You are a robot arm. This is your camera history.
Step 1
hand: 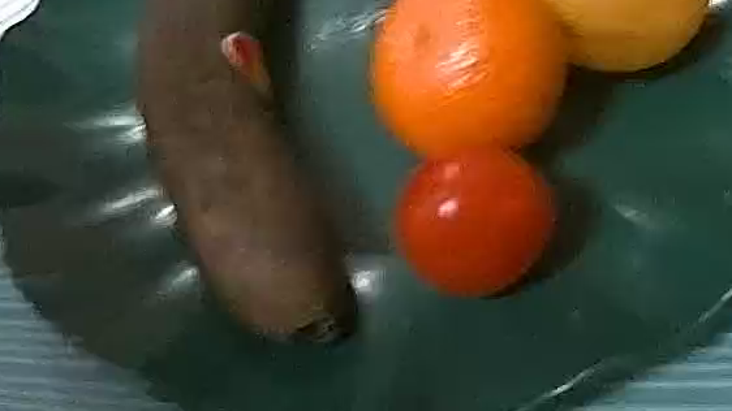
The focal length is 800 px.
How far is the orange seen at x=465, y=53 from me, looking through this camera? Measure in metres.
0.158

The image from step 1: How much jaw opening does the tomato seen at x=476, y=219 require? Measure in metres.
0.033

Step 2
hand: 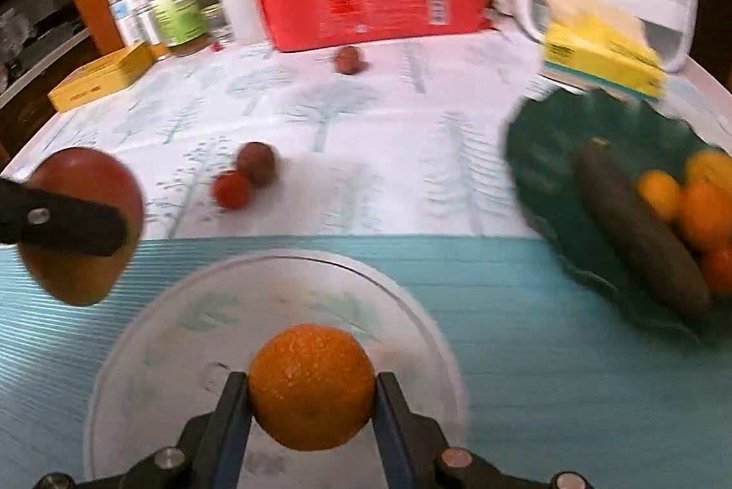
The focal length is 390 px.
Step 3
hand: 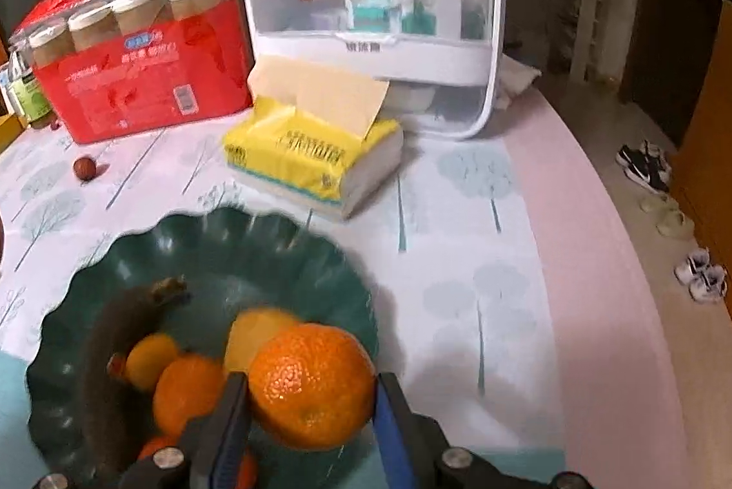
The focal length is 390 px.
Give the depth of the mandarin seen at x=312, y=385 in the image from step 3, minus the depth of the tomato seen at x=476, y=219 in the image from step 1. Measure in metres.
-0.043

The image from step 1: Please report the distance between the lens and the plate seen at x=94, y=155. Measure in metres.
0.224

